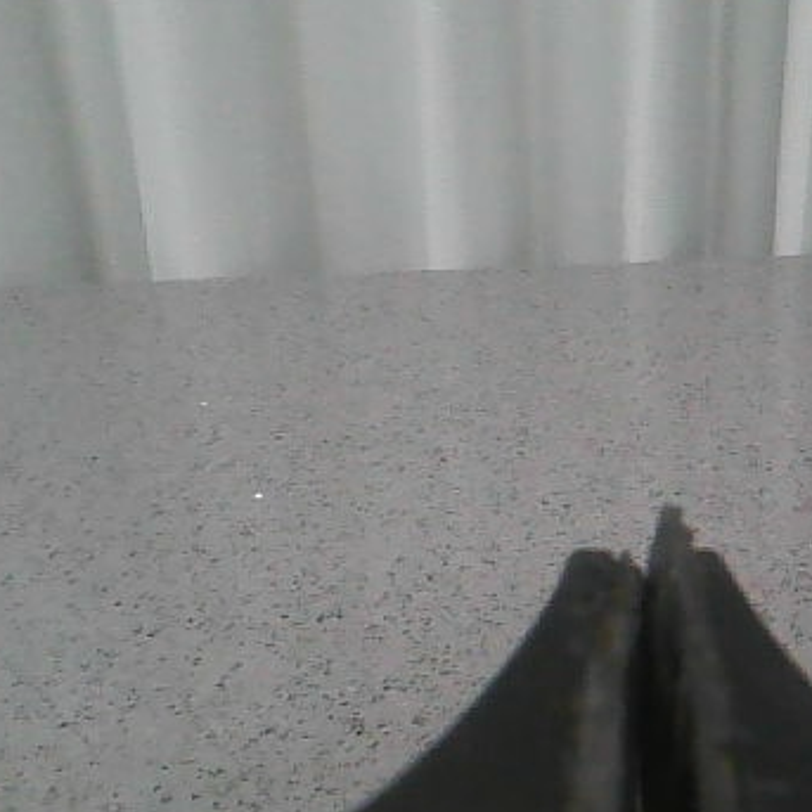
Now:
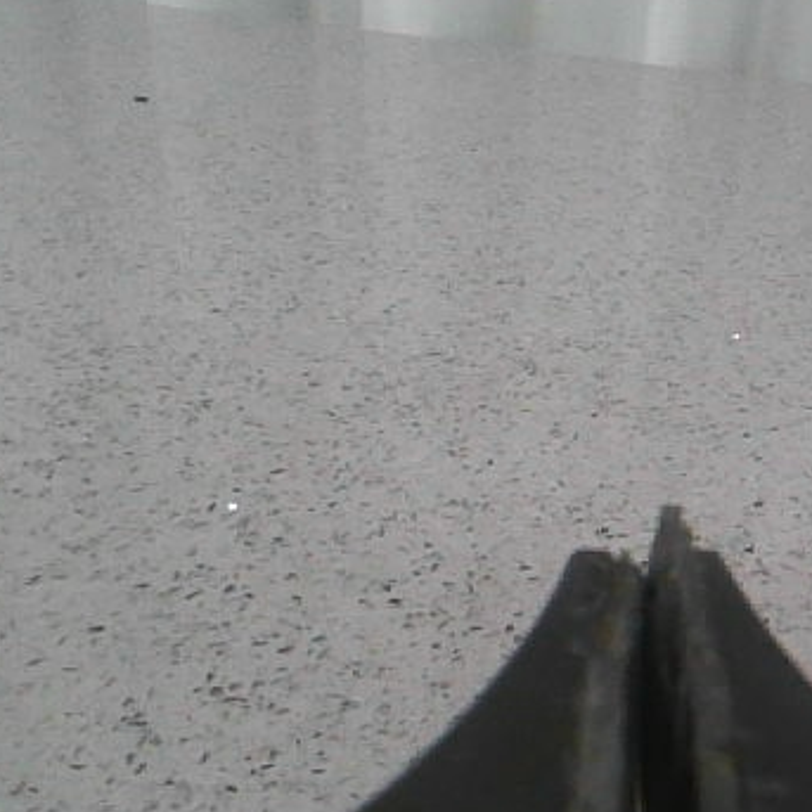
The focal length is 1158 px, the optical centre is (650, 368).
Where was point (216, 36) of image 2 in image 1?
[10, 333]
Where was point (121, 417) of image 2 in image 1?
out of view
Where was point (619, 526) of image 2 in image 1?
out of view
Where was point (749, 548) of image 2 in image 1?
out of view
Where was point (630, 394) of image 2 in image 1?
hidden
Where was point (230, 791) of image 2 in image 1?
out of view
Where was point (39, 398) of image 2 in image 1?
out of view
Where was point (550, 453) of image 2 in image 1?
out of view
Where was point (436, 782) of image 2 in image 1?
on the gripper
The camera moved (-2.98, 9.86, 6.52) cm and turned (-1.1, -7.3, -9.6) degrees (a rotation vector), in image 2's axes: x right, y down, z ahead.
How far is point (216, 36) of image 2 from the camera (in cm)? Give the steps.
Same point in image 1: (10, 333)
Lens distortion: small
Corrected for the turn = (10, 333) rotated by (1.1, 7.3, 9.6) degrees = (205, 225)
Shift in y = 225 - 36 = 189 px
Pixels from centre = 225 - 368 = -143 px
Depth = (focal length * move down - pixels from centre * move ahead) / shift = (1158 * 9.86 - (-143) * 6.52) / 189 = (11417.88 - (-932.36)) / 189 = 12350.24 / 189 = 65.3 cm
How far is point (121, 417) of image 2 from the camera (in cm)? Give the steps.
Same point in image 1: out of view, so can't triangulate
Depth ≈ 28.1 cm
